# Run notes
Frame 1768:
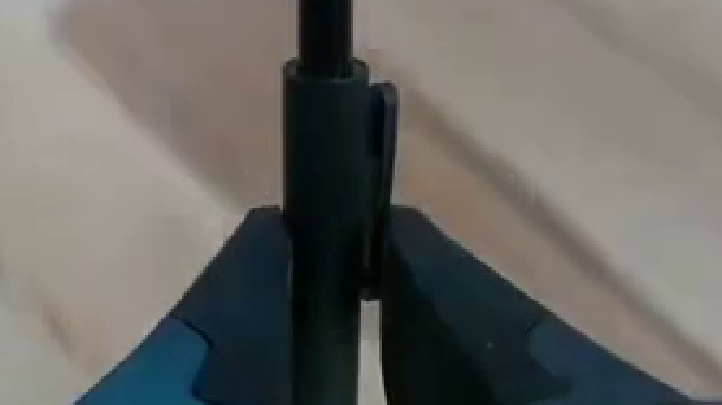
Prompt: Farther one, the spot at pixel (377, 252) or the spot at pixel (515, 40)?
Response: The spot at pixel (515, 40)

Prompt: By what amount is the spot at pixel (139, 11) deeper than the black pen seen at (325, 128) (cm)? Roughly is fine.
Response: Around 7 cm

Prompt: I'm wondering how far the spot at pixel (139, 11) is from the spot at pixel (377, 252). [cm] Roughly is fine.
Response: Around 8 cm

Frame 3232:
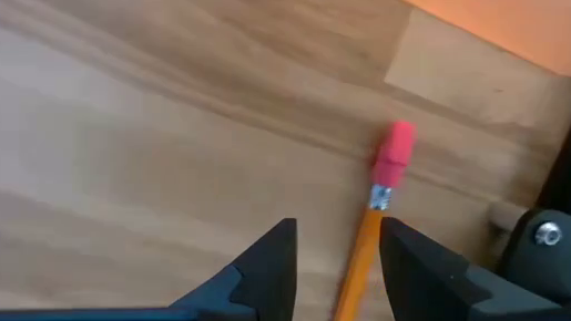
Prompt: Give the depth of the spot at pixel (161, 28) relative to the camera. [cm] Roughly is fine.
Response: Around 13 cm

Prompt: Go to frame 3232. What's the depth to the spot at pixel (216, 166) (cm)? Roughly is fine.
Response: Around 14 cm

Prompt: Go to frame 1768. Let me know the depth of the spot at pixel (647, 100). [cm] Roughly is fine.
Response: Around 16 cm

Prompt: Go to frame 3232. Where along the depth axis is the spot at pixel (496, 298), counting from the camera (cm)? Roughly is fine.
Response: Around 6 cm

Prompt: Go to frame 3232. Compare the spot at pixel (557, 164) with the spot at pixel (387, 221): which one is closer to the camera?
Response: The spot at pixel (387, 221)

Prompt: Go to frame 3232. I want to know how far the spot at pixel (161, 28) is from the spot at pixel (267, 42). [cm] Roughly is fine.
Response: Around 4 cm

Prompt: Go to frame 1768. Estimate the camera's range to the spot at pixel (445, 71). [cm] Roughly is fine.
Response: Around 16 cm

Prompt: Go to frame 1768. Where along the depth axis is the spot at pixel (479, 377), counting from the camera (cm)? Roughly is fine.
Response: Around 7 cm

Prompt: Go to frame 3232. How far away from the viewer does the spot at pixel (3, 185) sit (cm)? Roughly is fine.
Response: Around 13 cm

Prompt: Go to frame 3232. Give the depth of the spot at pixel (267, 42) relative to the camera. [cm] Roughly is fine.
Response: Around 13 cm

